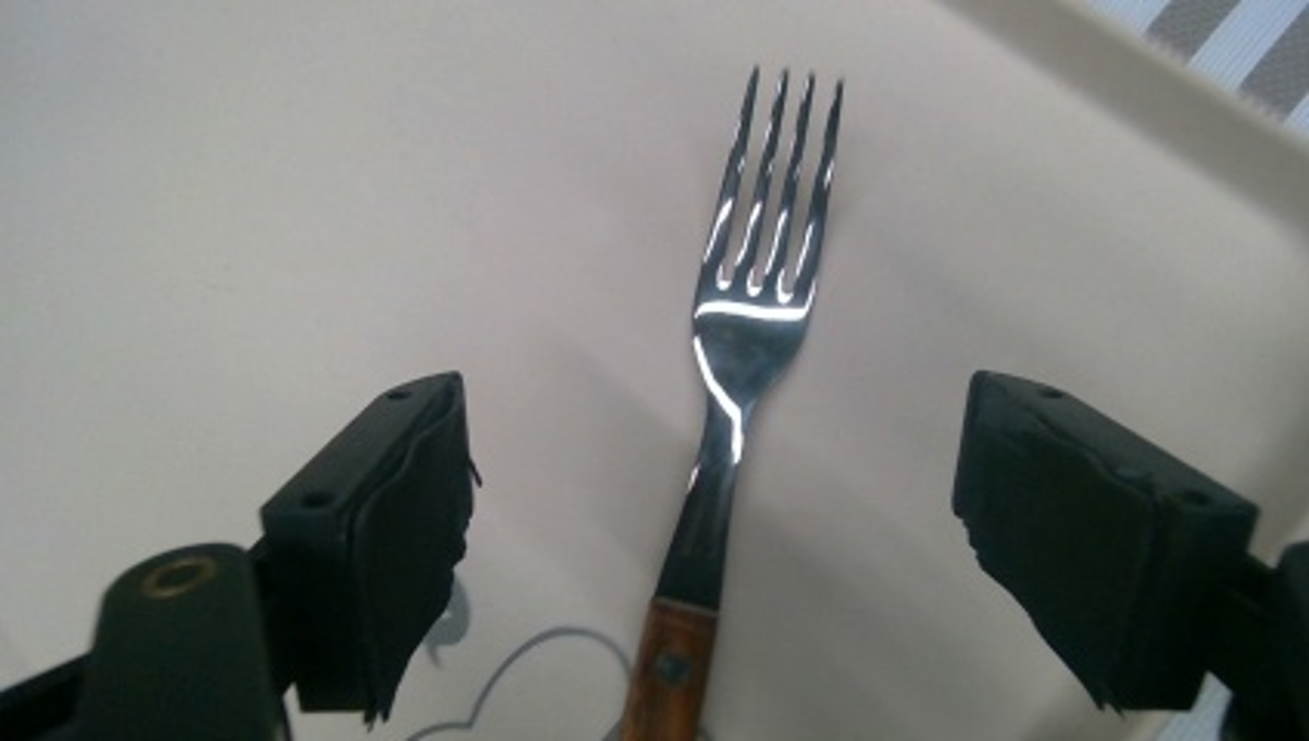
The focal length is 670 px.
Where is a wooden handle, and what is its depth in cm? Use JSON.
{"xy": [671, 674], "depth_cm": 12.9}
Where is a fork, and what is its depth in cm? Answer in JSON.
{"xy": [751, 310], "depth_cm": 14.2}
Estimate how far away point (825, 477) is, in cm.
13.5
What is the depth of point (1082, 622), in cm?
7.1
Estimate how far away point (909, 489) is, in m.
0.132
